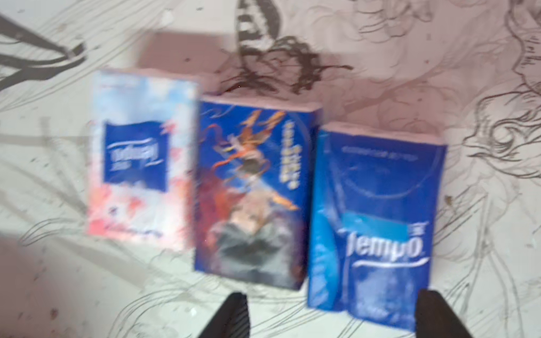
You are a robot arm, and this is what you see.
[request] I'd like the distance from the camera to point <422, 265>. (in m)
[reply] I'd estimate 0.14 meters.
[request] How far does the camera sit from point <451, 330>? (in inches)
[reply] About 3 inches from the camera.
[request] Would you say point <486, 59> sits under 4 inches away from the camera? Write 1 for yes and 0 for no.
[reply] 0
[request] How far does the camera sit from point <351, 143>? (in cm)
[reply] Roughly 14 centimeters.
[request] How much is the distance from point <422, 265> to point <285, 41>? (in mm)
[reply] Estimated: 112 millimeters.
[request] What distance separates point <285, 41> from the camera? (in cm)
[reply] Looks like 17 centimeters.
